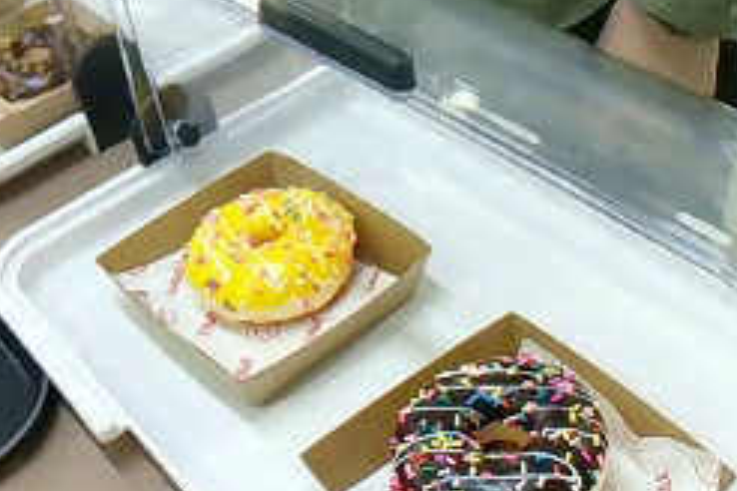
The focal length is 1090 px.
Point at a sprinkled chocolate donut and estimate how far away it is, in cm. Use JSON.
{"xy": [501, 444], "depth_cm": 44.0}
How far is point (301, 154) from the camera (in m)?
0.686
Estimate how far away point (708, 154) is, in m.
0.359
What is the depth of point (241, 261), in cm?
56.8
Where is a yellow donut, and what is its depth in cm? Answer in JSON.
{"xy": [268, 252], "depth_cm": 56.8}
